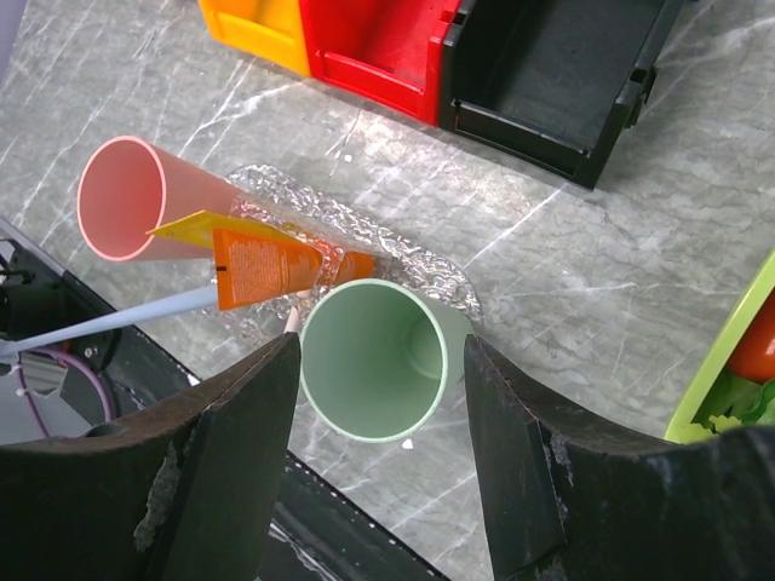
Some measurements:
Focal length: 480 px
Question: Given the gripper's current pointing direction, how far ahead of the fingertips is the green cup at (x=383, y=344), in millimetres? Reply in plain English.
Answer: Along where the gripper points, the separation between its tips and the green cup at (x=383, y=344) is 111 millimetres.

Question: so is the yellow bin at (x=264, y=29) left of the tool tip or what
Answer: yes

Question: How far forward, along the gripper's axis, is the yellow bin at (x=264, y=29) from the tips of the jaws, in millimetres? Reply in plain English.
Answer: The forward distance from the fingertips along the approach axis to the yellow bin at (x=264, y=29) is 334 millimetres.

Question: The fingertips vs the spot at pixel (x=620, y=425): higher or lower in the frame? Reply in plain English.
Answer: In the frame, the fingertips appear higher than the spot at pixel (x=620, y=425).

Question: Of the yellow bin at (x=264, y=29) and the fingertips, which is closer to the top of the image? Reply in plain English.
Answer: The yellow bin at (x=264, y=29) is closer to the top edge than the fingertips.

